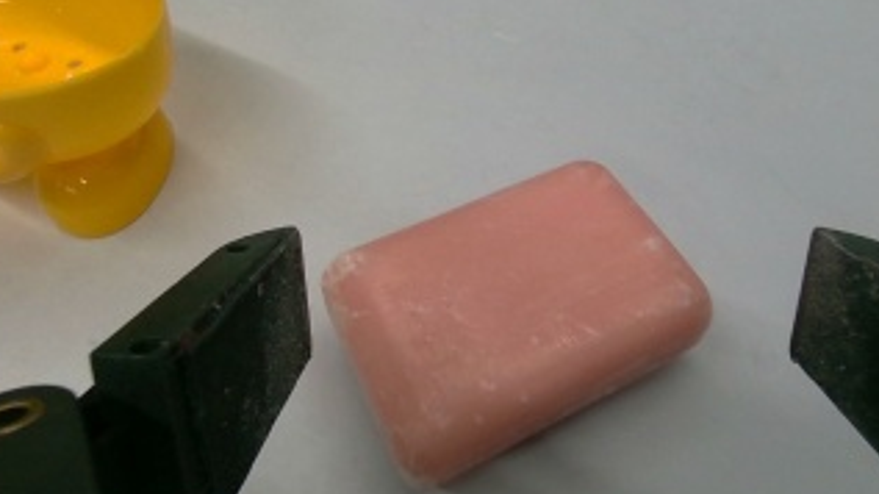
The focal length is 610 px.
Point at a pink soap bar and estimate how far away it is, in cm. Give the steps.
Pixel: (511, 306)
Edges: (364, 383), (662, 234)
Span in the image = √((662 - 364)² + (383 - 234)²) = 333 px
Physical span ≈ 7.3 cm
Depth = focal length × physical span / span in the image = 610 × 7.3 / 333 = 13.4 cm
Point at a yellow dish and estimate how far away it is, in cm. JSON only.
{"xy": [42, 37], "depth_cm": 17.8}
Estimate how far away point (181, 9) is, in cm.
22.6
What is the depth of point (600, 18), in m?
0.231
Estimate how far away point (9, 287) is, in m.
0.159
